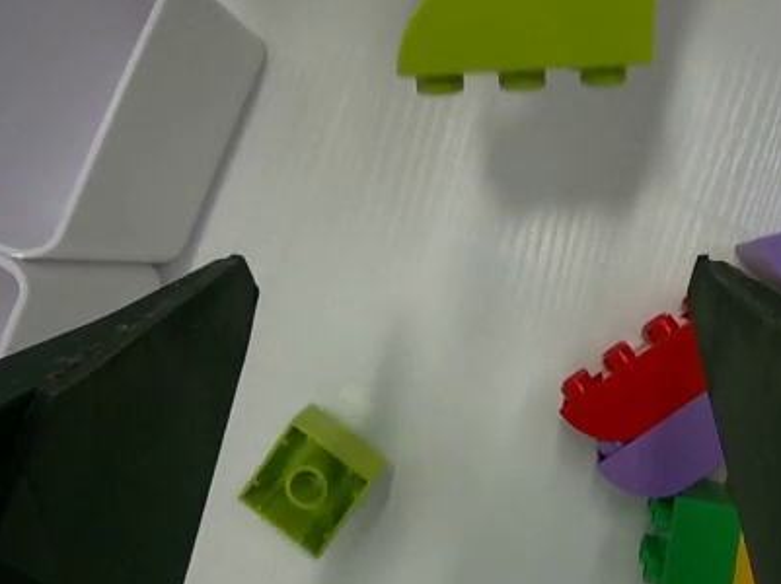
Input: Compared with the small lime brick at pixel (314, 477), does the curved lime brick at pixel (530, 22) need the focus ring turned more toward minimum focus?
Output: Yes
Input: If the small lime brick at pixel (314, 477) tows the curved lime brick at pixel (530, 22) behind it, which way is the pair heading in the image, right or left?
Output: Left
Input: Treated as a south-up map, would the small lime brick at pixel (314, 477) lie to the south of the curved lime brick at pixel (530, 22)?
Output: No
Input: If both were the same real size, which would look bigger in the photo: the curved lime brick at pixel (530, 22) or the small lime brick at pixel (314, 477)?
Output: The curved lime brick
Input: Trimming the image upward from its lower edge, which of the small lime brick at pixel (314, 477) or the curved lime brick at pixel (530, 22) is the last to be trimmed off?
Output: The curved lime brick
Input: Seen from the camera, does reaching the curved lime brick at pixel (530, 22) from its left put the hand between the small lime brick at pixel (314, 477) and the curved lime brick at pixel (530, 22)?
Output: Yes
